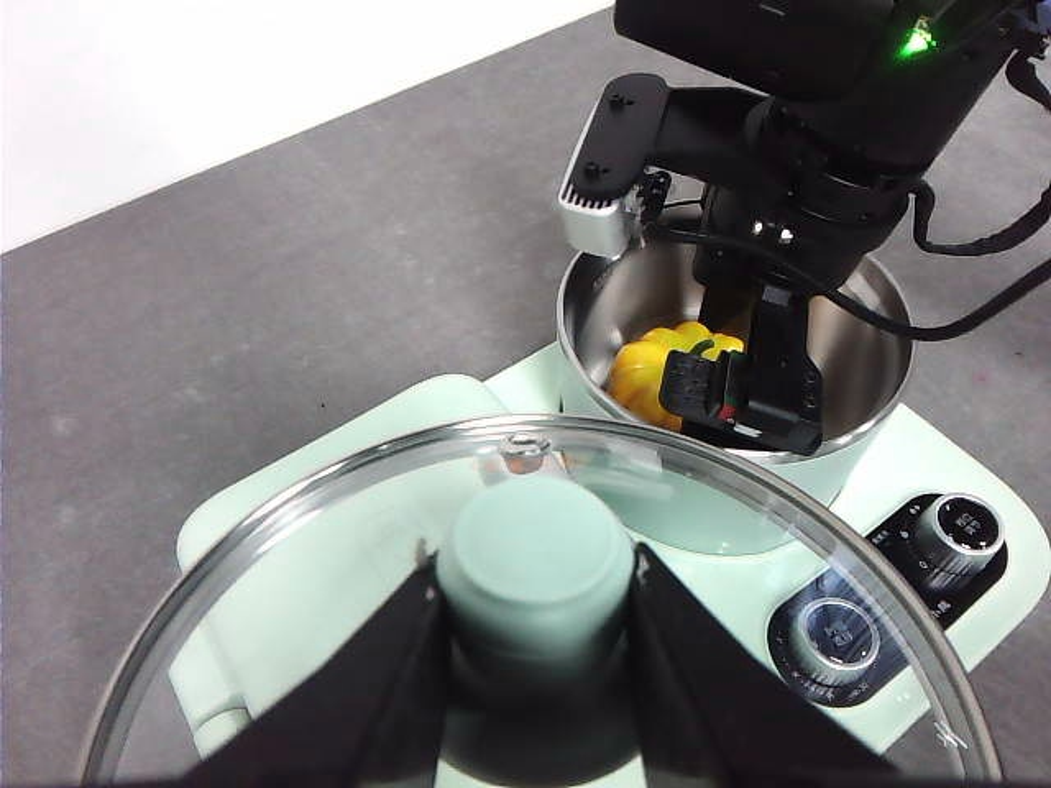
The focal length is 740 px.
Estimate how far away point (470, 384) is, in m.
0.385
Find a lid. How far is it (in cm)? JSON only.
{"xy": [552, 636], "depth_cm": 9.6}
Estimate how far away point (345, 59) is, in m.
0.649
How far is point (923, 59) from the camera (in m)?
0.213
